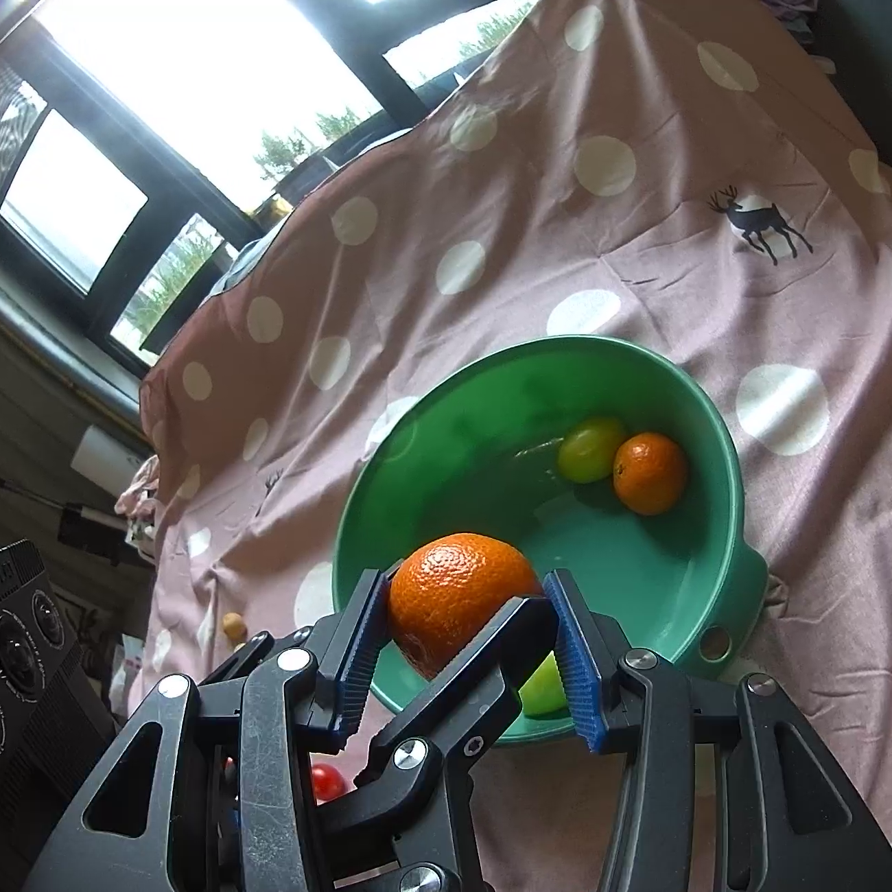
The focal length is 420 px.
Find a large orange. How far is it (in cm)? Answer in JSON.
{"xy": [451, 587], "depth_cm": 10.2}
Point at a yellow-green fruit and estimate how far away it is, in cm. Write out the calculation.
Pixel: (584, 460)
Edge pixels: (575, 482), (604, 417)
Apparent size = √((604 - 575)² + (482 - 417)²) = 71 px
Actual size ≈ 4.1 cm
Distance = focal length · actual size / apparent size = 420 · 4.1 / 71 = 24.3 cm
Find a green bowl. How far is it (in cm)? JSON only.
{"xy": [470, 460], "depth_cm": 28.2}
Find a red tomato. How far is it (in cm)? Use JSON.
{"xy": [329, 785], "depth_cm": 21.3}
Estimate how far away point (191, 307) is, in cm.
110.1
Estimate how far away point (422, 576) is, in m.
0.106
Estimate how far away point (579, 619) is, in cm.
9.0
